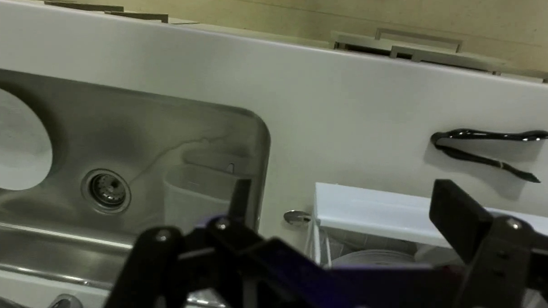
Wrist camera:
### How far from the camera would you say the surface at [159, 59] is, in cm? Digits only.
48.7

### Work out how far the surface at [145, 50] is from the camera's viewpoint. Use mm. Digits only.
484

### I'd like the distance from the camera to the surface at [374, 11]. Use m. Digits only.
1.159

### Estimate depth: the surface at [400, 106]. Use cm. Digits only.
47.3

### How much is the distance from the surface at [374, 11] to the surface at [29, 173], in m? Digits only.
1.123

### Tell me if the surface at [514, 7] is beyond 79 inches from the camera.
no

